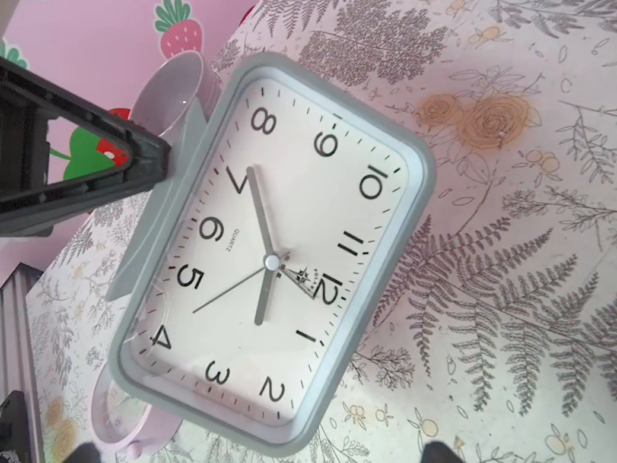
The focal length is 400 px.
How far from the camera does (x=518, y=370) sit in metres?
0.220

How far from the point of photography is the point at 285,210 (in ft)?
0.537

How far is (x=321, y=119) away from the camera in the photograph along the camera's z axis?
0.518ft

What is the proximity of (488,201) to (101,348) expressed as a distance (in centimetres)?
37.6

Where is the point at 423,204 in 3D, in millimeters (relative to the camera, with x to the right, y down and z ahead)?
(43, -9, 161)

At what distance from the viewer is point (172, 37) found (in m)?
0.544

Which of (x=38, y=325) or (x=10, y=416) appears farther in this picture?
(x=38, y=325)

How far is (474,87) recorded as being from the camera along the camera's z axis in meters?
0.310

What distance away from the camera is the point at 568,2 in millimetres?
302

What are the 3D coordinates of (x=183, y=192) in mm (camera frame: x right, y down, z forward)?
(-51, -15, 156)

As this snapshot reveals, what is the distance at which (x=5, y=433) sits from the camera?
15.27 inches

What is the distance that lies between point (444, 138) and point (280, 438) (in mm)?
227

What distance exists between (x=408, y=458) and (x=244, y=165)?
17.6 cm

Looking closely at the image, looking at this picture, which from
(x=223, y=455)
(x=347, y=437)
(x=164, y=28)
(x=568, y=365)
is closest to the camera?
(x=568, y=365)

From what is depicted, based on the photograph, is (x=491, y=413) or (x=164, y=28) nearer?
(x=491, y=413)

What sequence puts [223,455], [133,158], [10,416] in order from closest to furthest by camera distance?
[133,158], [223,455], [10,416]

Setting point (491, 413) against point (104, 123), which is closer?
point (104, 123)

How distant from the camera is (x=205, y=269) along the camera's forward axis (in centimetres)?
16.3

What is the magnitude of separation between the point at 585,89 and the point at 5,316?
0.683 metres

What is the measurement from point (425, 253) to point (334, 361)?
0.133 meters

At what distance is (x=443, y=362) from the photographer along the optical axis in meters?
0.238

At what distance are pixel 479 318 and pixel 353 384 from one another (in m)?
0.083

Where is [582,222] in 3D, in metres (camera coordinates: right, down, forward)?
(0.147, -0.004, 0.238)
